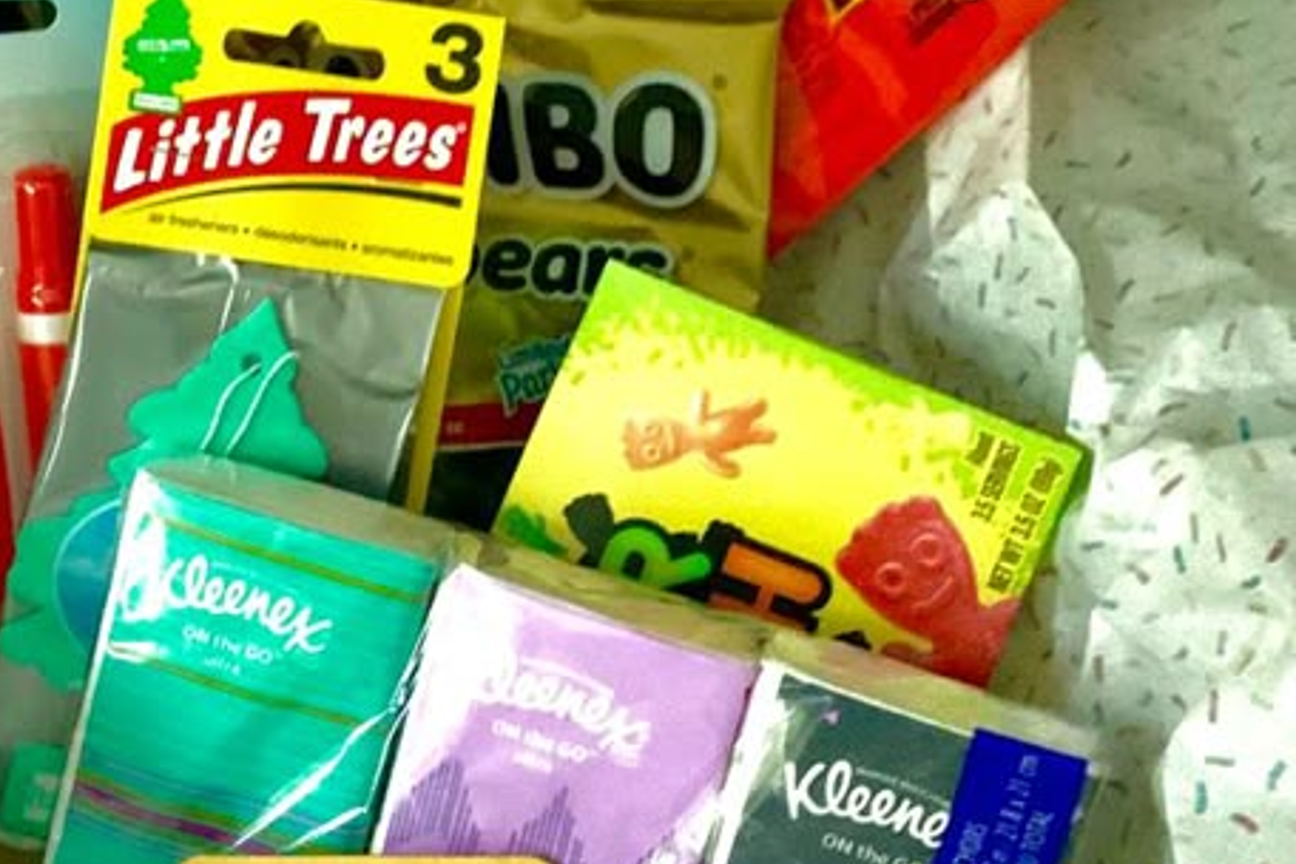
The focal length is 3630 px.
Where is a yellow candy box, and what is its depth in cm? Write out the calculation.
Location: (788, 478)
Edge pixels: (549, 405), (1038, 564)
Size in pixels = √((1038 − 549)² + (564 − 405)²) = 514 px
Actual size ≈ 9.5 cm
Depth = focal length × actual size / size in pixels = 3630 × 9.5 / 514 = 67.1 cm
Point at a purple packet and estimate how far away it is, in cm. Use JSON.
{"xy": [575, 785], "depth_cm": 65.4}
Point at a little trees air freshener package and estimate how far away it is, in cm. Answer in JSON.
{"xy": [234, 302], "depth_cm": 69.2}
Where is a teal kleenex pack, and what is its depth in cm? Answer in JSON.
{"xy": [223, 717], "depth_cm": 67.3}
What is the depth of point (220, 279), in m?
0.691
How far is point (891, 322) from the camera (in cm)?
72.9
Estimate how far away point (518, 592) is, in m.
0.653
